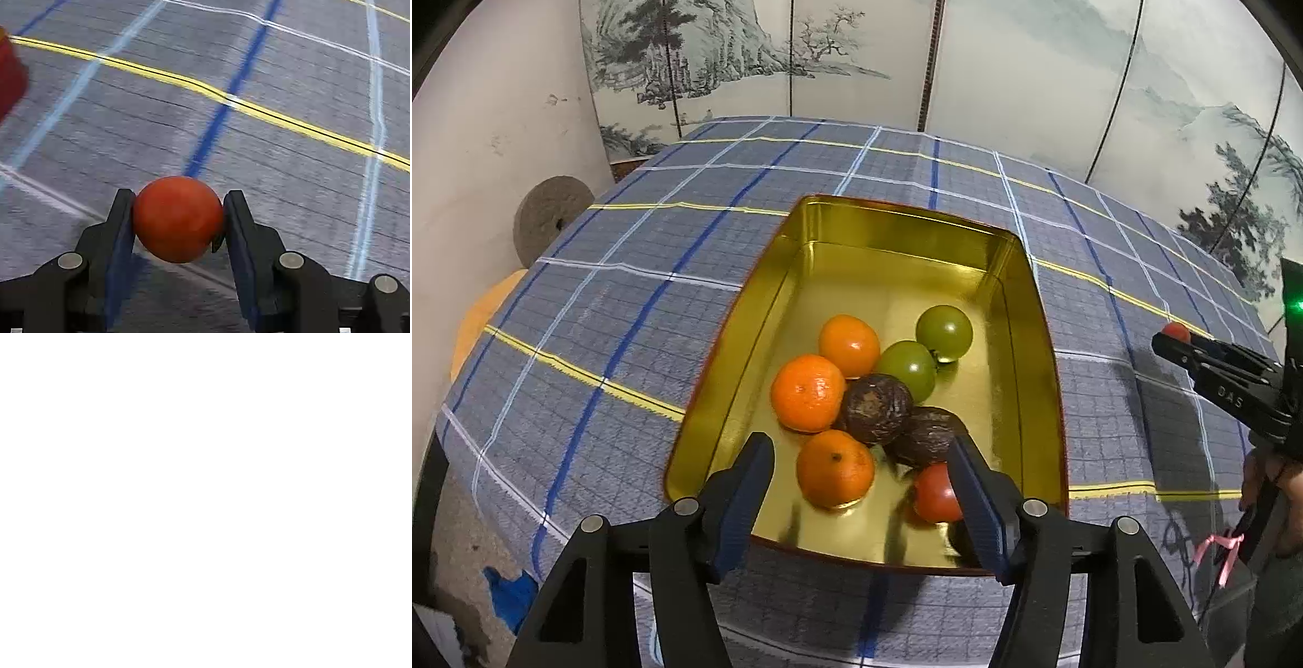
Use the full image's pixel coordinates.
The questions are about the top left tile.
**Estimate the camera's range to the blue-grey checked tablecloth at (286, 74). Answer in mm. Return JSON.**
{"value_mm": 226}

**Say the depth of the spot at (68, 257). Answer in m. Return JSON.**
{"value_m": 0.079}

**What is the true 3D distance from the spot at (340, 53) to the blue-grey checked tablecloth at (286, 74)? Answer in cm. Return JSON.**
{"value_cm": 6.4}

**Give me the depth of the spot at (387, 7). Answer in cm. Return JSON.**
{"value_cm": 30.0}

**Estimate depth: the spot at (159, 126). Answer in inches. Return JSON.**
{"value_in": 7.7}

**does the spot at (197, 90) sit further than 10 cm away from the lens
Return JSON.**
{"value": true}

